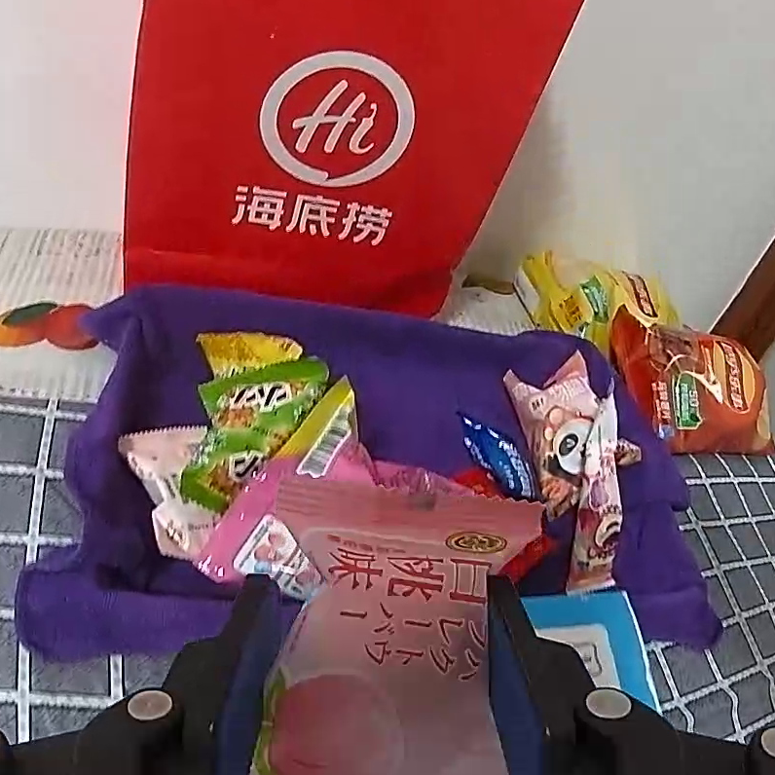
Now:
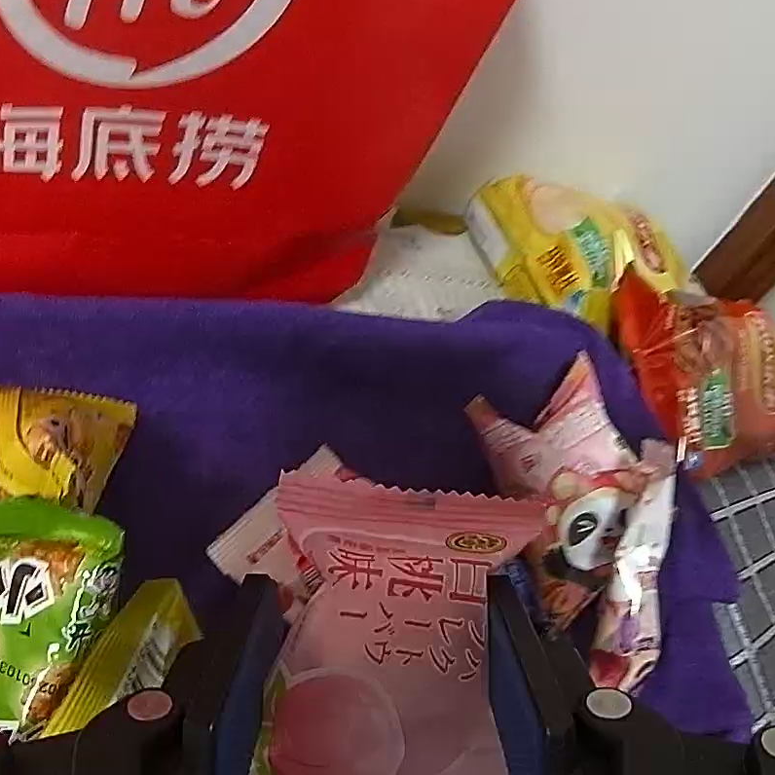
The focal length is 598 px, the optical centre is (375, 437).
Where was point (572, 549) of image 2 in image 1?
[562, 458]
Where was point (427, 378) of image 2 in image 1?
[480, 365]
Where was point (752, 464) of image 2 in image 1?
[731, 454]
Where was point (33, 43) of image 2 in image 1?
[278, 158]
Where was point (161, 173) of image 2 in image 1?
[334, 233]
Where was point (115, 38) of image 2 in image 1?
[319, 160]
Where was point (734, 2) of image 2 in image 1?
[705, 110]
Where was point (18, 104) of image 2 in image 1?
[263, 187]
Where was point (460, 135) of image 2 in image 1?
[510, 224]
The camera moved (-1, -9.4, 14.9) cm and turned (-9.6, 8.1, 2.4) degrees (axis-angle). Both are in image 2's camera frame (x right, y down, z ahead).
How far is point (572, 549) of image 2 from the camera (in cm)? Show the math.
Match in image 1: (562, 458)
Lens distortion: too large to triangulate
Estimated depth: about 21.3 cm
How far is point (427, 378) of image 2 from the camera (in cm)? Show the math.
Match in image 1: (480, 365)
Lens distortion: small
Corrected for the turn = (480, 365) rotated by (9.6, -8.1, -2.4) degrees = (391, 259)
Shift in y = 259 - 378 = -119 px
Pixels from centre = 259 - 437 = -178 px
Depth = (focal length * move down - pixels from centre * move ahead) / shift = (598 * (-9.4) - (-178) * 14.9) / (-119) = (-5621.2 - (-2652.2)) / (-119) = -2969 / (-119) = 24.9 cm
